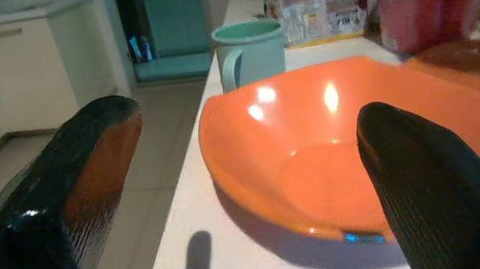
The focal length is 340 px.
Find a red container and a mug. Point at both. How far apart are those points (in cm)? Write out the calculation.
Red container: pixel (425, 13), depth ≈ 40.9 cm
Mug: pixel (251, 44), depth ≈ 35.6 cm
Gap in the image plane ≈ 21.8 cm
Depth gap = 40.9 − 35.6 = 5.3 cm
Distance = √(gap in the image plane² + depth gap²) = √(21.8² + 5.3²) = 22.4 cm
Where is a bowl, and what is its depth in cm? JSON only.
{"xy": [278, 139], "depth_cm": 27.6}
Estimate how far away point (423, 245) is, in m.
0.071
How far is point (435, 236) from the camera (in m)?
0.067
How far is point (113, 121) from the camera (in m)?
0.081
